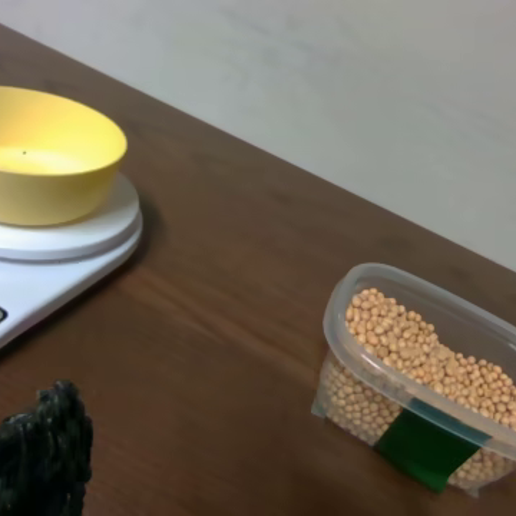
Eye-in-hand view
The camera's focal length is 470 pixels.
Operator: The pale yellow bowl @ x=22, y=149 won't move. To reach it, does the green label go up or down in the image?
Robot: up
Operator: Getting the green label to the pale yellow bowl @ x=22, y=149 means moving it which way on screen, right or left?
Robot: left
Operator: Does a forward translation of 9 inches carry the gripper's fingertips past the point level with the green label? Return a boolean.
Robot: true
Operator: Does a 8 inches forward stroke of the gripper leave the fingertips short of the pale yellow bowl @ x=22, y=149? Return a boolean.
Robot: true
